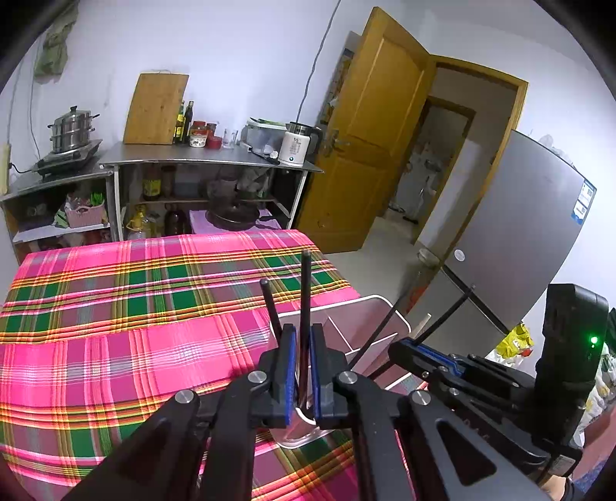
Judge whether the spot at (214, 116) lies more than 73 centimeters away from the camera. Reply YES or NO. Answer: YES
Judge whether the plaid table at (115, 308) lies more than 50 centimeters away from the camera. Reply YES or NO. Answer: NO
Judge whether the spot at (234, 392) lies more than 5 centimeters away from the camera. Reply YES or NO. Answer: YES
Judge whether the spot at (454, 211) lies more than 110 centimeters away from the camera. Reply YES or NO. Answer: YES
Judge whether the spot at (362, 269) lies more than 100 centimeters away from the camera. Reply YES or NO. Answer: YES
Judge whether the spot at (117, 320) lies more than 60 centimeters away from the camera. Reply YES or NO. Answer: NO
